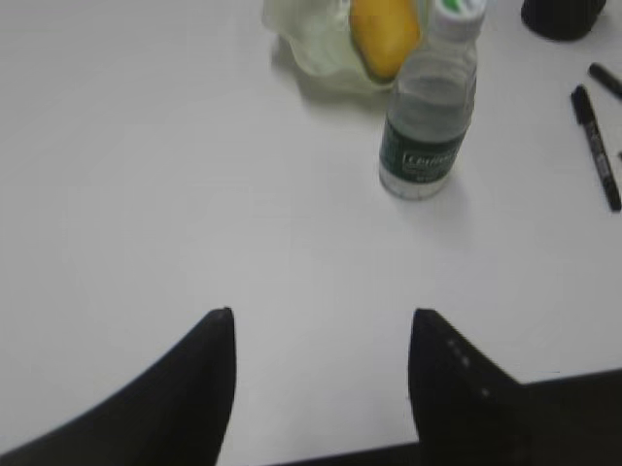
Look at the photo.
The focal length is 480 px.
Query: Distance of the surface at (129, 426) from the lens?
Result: 7.0cm.
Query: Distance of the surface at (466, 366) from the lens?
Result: 8.9cm.
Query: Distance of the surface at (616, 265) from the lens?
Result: 38.4cm.
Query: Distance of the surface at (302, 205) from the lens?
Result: 41.1cm.
